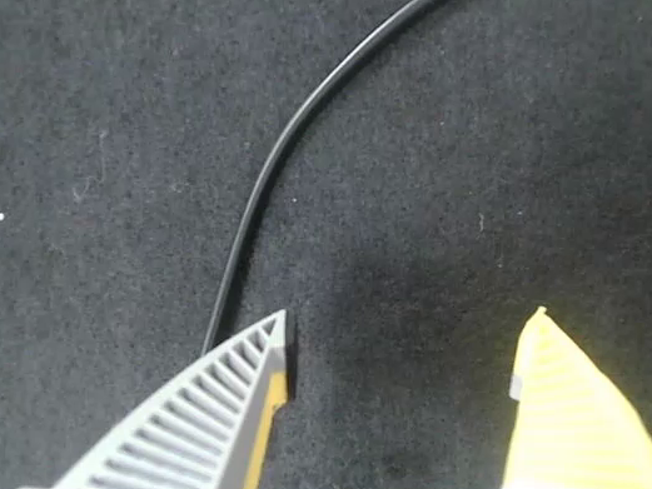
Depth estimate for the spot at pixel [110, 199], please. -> It's roughly 0.151 meters from the lens.
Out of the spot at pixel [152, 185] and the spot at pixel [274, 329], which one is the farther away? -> The spot at pixel [152, 185] is farther.
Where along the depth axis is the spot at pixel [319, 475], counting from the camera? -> About 0.146 meters from the camera.
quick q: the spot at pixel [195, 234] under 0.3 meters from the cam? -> yes
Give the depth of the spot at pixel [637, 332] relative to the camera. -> That's 0.137 meters.
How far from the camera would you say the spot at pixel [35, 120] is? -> It's about 0.153 meters away.
